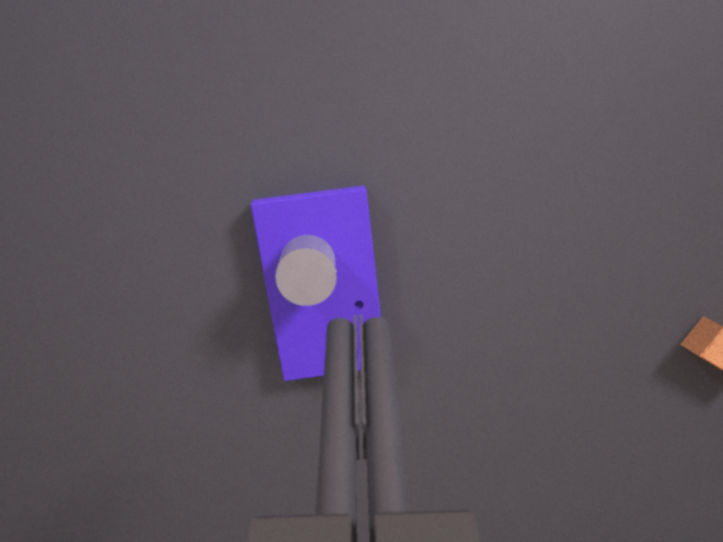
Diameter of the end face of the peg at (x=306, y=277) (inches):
1.1
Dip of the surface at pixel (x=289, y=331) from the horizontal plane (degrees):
0
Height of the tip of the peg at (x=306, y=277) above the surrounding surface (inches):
1.1
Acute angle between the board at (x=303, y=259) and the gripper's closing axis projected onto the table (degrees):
85
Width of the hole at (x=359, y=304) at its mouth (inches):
0.2
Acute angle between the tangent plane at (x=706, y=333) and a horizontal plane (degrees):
90
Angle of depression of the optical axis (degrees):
72
